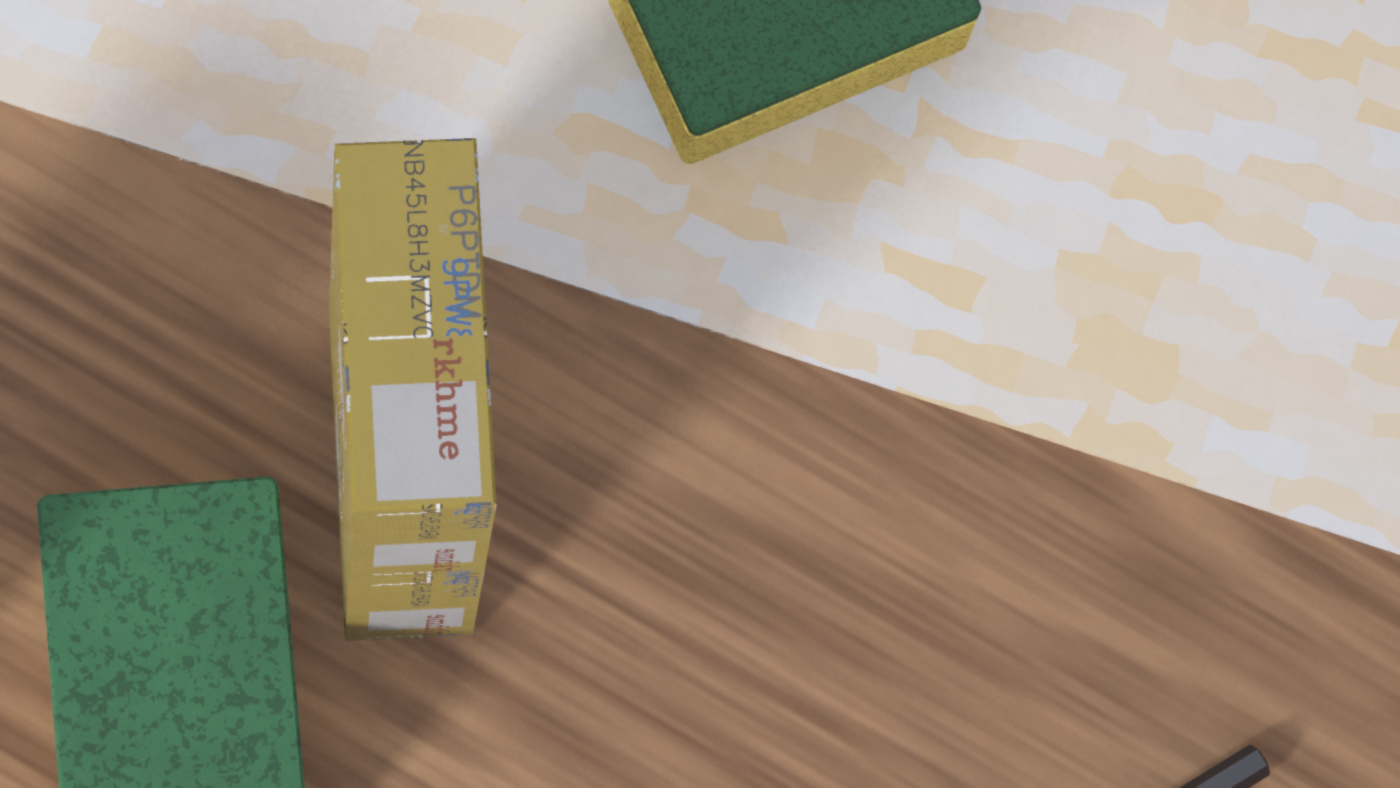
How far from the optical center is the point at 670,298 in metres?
1.574

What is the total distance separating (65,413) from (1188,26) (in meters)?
0.327

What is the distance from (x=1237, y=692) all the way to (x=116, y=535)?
30.5 cm

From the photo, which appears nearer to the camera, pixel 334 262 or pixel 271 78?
pixel 334 262

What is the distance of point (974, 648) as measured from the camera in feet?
5.123

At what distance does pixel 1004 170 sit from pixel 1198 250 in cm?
5.8

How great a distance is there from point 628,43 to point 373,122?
2.88 inches

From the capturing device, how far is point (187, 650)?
4.943ft

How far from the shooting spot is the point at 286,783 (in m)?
1.501

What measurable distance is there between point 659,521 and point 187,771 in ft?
0.495

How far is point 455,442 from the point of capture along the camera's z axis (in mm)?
1379

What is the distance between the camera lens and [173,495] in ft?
4.971

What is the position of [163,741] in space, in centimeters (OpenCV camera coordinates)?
(-13.9, 9.0, 150.1)

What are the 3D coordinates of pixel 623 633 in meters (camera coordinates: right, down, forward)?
(-0.021, 0.064, 1.556)

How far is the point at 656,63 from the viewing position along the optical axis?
155.8 cm

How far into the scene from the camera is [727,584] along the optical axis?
156.0 cm

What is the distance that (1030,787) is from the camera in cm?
155.4

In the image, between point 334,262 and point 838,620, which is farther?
point 838,620

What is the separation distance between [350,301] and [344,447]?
6.3 cm

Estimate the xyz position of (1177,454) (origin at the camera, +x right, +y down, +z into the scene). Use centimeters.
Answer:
(13.0, 1.6, 157.5)
